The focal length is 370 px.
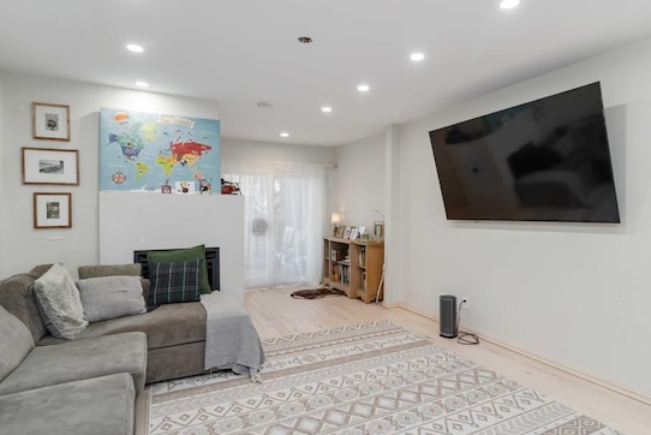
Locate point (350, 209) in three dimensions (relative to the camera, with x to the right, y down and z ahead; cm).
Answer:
(44, -13, 641)

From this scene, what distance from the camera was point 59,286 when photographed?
2658mm

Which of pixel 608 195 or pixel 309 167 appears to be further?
pixel 309 167

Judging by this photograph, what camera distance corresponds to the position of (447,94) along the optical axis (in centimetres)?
371

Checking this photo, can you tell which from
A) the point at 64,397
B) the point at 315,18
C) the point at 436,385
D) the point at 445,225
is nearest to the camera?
the point at 64,397

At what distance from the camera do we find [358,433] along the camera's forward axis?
2.17m

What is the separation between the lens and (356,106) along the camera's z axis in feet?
13.7

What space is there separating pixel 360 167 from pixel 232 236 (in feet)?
8.96

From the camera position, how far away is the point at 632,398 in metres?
2.49

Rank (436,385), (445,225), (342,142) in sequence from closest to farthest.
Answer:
(436,385)
(445,225)
(342,142)

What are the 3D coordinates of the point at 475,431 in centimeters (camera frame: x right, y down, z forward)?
(90, 128, 215)

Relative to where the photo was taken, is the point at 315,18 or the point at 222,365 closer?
the point at 315,18

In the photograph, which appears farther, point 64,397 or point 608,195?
point 608,195

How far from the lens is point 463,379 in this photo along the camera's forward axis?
111 inches

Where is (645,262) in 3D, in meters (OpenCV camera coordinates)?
(2.25, 0.32, 2.47)

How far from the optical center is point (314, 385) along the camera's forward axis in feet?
9.15

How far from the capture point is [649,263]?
2454 mm

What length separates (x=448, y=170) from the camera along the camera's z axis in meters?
3.88

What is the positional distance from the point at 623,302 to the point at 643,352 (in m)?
0.35

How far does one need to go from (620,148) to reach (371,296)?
348 centimetres

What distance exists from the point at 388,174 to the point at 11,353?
411cm

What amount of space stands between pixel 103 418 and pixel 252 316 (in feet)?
10.2

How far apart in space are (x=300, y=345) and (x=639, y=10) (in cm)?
359
